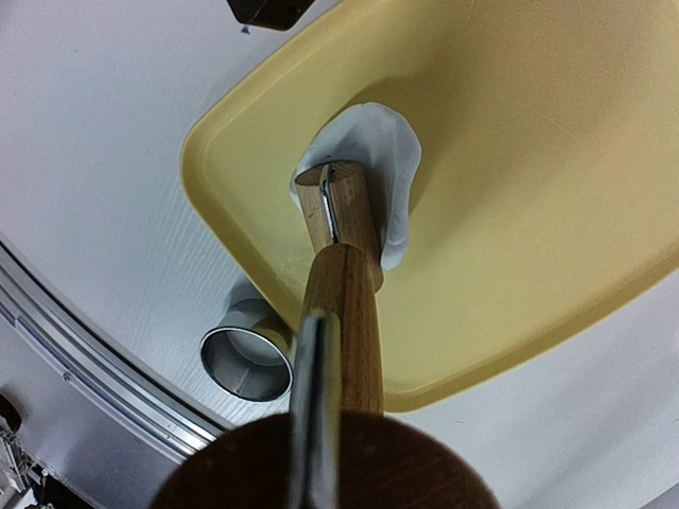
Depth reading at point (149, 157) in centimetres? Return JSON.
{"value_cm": 20}
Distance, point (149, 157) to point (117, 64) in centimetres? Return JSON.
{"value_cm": 7}
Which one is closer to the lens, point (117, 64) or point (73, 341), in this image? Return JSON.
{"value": "point (117, 64)"}
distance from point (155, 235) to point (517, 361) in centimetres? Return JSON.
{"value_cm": 25}
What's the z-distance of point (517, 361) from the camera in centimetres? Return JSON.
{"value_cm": 20}
